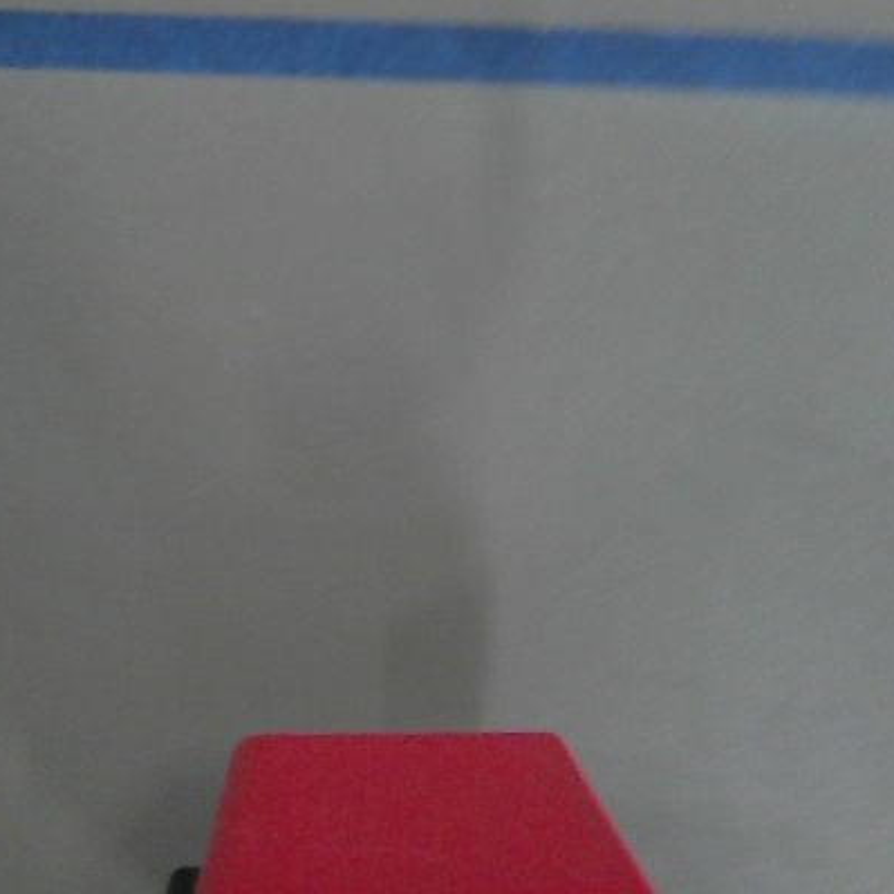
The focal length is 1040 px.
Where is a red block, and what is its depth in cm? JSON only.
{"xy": [328, 814], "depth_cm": 13.0}
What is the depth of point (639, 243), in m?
0.183
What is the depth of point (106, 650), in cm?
18.3
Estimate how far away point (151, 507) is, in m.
0.183
